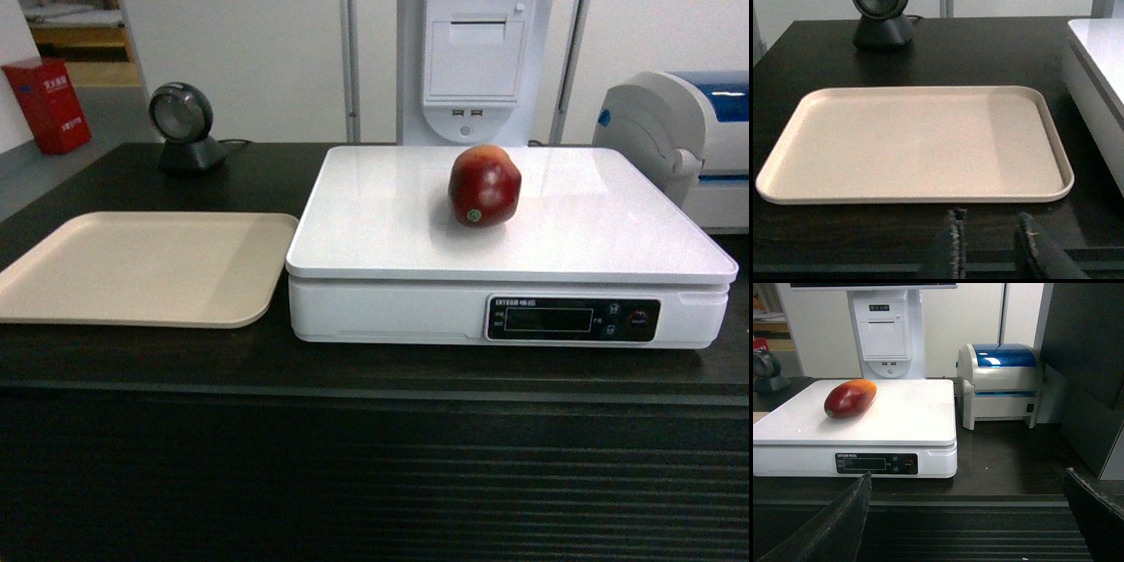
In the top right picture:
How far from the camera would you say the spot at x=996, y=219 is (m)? Around 0.411 m.
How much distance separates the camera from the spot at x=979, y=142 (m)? The camera is 0.512 m from the spot at x=979, y=142.
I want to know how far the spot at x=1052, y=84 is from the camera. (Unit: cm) It's about 62.8 cm away.
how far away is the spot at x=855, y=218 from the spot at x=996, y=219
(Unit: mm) approx 126 mm
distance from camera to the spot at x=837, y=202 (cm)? The spot at x=837, y=202 sits about 43.1 cm away.
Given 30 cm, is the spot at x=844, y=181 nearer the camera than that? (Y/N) N.
